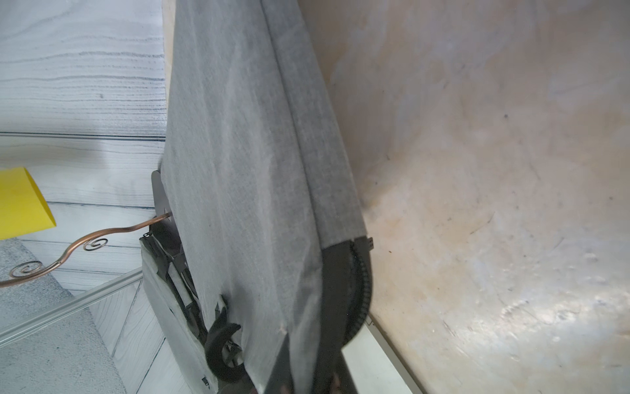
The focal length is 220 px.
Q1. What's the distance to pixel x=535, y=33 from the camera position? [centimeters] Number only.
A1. 8.5

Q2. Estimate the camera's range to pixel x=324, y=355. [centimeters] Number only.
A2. 7.2

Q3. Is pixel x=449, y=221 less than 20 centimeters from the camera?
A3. Yes

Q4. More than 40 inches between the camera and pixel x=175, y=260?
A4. No

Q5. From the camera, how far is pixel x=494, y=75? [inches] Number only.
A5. 3.8

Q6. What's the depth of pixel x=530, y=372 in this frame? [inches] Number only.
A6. 4.8

